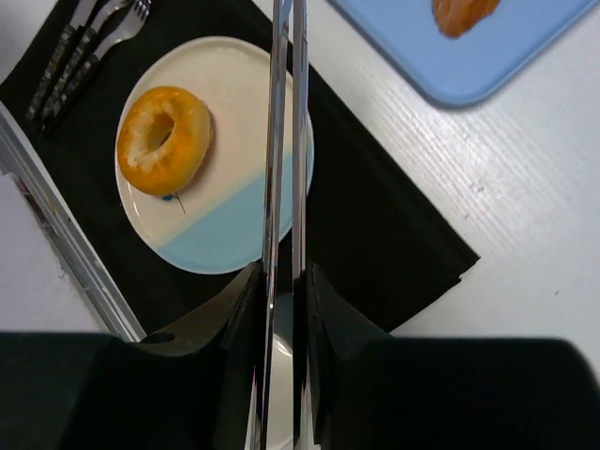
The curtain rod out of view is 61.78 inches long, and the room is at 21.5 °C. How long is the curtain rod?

61.78 inches

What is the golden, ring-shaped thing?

It looks like a bagel.

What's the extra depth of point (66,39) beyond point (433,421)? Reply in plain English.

With point (433,421) set to zero depth, point (66,39) sits at 35 centimeters.

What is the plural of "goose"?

Geese

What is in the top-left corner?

Cutlery, including a fork

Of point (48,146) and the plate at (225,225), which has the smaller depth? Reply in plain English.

Between the plate at (225,225) and point (48,146), the nearer to the camera turns out to be the plate at (225,225).

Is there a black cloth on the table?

Yes, a black cloth is spread on the table.

